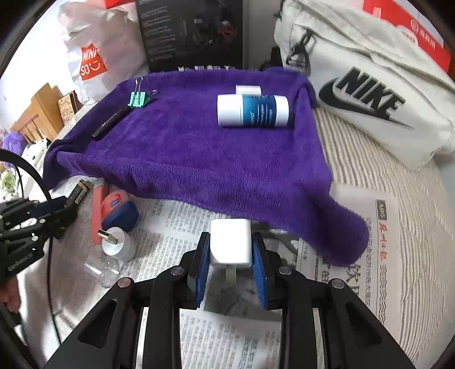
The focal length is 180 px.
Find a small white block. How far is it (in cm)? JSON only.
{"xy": [229, 235], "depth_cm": 10.5}
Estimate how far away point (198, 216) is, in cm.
13.8
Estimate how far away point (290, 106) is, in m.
0.20
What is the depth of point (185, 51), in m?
0.25
